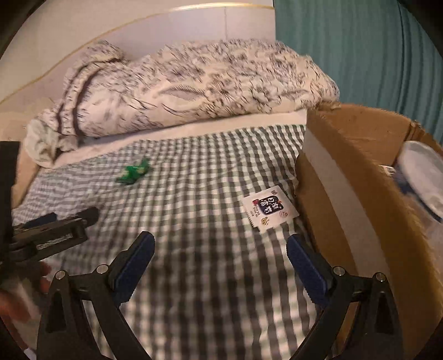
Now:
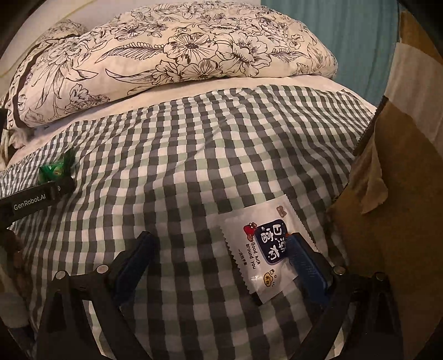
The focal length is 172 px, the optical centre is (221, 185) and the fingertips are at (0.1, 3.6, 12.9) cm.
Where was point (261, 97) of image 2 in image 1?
[269, 135]
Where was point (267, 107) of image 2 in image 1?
[272, 142]
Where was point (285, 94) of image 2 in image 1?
[285, 131]
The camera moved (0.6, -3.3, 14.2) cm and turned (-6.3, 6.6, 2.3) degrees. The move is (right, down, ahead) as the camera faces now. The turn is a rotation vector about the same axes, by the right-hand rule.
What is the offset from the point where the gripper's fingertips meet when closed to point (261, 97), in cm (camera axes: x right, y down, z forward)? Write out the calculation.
Same point in image 1: (269, 135)
Lens distortion: too large to triangulate
Estimated depth ≈ 19.9 cm
Right of the camera ≈ 5.2 cm
Down from the camera ≈ -11.5 cm
Offset = (right, down, depth) - fingertips = (5.2, -11.5, 19.9) - (0.1, 3.6, 12.9) = (5.1, -15.1, 7.0) cm
Between the fingers? no
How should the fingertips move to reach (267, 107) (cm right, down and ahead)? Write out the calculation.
Same point in image 1: (272, 142)
Lens distortion: large, but it has little effect on this depth
Corrected for the turn = (272, 142) rotated by (6.3, -6.6, -2.3) degrees = (250, 121)
Disparity in x = 250 - 267 = -17 px
Pixels from centre = 250 - 221 = 29 px
Depth = (focal length × move right - pixels from centre × move ahead) / disparity = (172 × 0.6 - 29 × 14.2) / (-17) = (103.2 - 411.8) / (-17) = -308.6 / (-17) = 18.2 cm
Right of the camera ≈ 5.3 cm
Down from the camera ≈ -9.3 cm
Offset = (right, down, depth) - fingertips = (5.3, -9.3, 18.2) - (0.1, 3.6, 12.9) = (5.2, -12.9, 5.3) cm
Between the fingers? no
